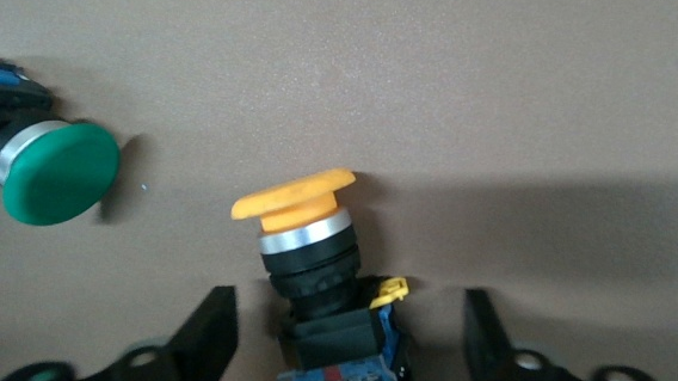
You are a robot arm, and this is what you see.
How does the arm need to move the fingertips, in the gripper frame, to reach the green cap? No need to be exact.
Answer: left: 10 cm / up: 5 cm / back: 1 cm
